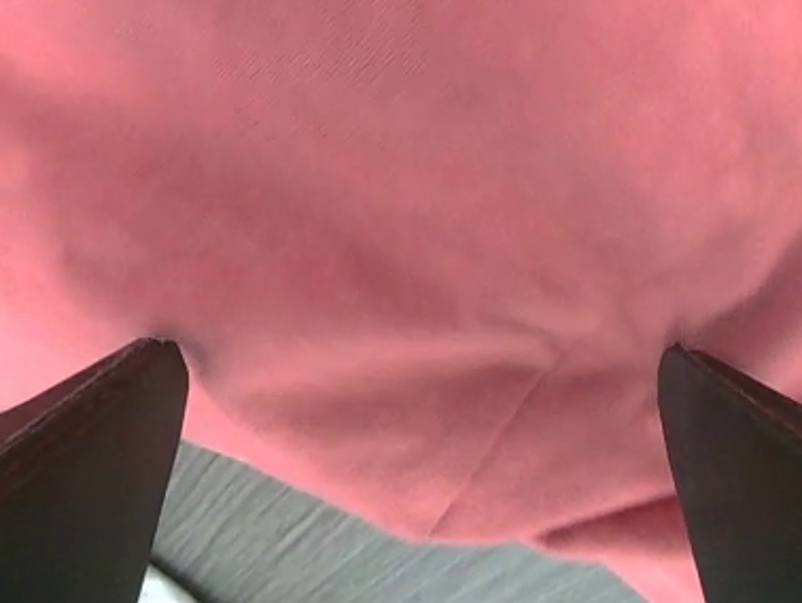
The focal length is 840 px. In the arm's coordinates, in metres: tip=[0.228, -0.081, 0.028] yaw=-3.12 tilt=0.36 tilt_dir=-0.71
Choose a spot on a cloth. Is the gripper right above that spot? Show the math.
Cloth: pixel (429, 83)
Where the gripper would land: (425, 346)
Error right in the picture ≈ -0.002 m
Error up in the picture ≈ 0.049 m
Picture right, in the arm's axes = (cos(yaw), sin(yaw)) = (cos(-3.12), sin(-3.12)) = (-1.000, -0.022)
Picture up, in the arm's axes = (-sin(yaw), cos(yaw)) = (0.022, -1.000)
Move = error right × picture right + error up × picture up = -0.002 × (-1.000, -0.022) + 0.049 × (0.022, -1.000) = (0.003, -0.049) m
Goal = tip + move = (0.228, -0.081) + (0.003, -0.049) = (0.231, -0.130) m
Length of the move = √(0.003² + (-0.049)²) = 0.049 m
Lined up (within 0.02 m)? 0.049 ≥ 0.02, so no
